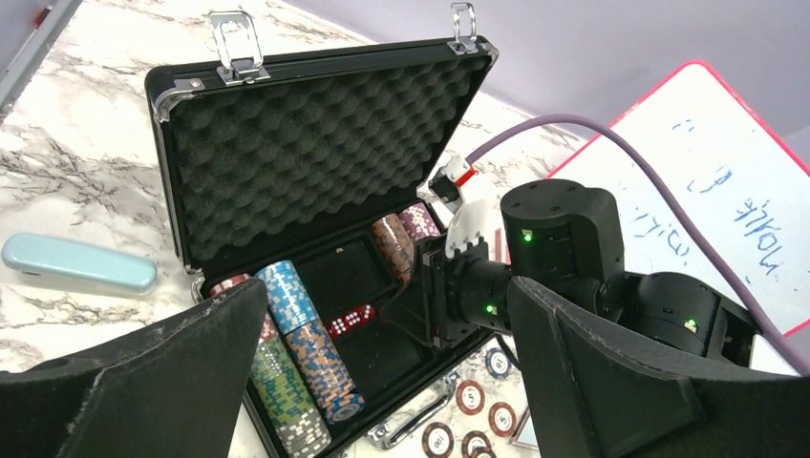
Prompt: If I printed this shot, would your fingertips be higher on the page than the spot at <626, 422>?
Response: yes

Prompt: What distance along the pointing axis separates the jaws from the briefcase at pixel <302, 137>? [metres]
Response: roughly 0.197 metres

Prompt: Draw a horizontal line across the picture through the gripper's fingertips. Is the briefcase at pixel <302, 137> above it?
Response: yes

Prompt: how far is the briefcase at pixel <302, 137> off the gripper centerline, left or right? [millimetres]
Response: 78 millimetres to the left

